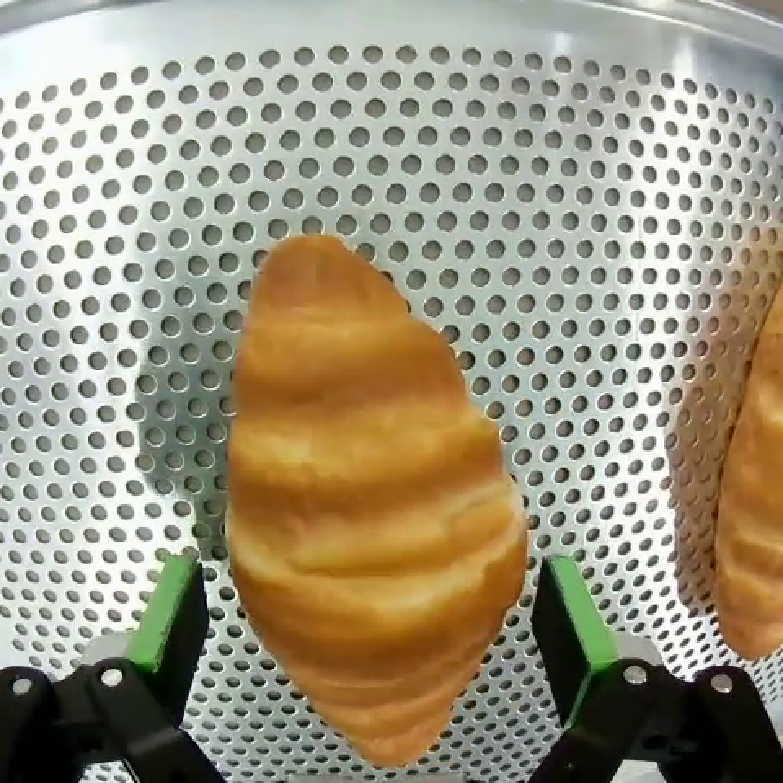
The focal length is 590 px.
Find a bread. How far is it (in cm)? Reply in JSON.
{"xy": [377, 542], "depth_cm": 11.1}
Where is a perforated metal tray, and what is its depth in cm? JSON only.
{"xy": [584, 183], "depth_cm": 13.7}
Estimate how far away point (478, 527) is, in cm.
11.7
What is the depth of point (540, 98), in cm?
13.0
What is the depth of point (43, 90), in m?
0.12
